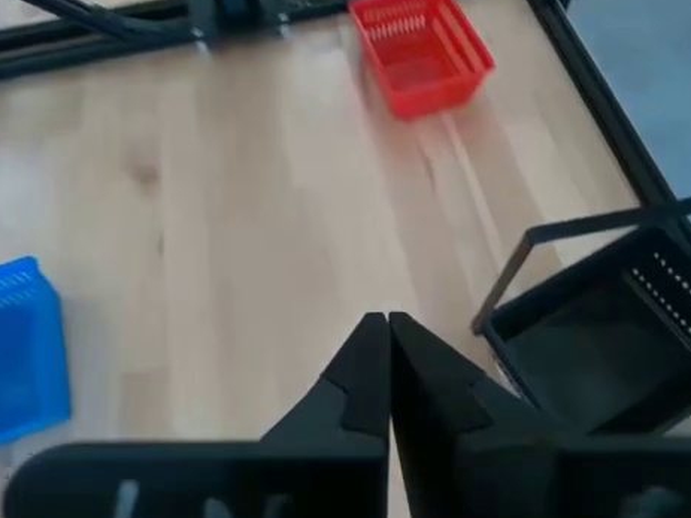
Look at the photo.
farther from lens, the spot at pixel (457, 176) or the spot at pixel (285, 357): the spot at pixel (457, 176)
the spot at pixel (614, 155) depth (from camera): 51.7 cm
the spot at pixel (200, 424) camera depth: 41.0 cm
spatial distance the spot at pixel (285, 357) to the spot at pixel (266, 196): 17.5 cm
